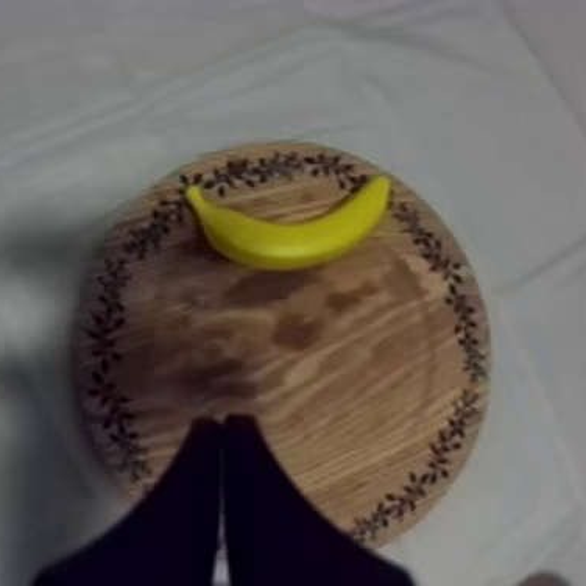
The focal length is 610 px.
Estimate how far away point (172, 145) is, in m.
0.437
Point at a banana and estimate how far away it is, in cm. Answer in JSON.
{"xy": [267, 245], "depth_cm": 40.6}
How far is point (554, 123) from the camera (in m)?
0.517
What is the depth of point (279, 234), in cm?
40.8
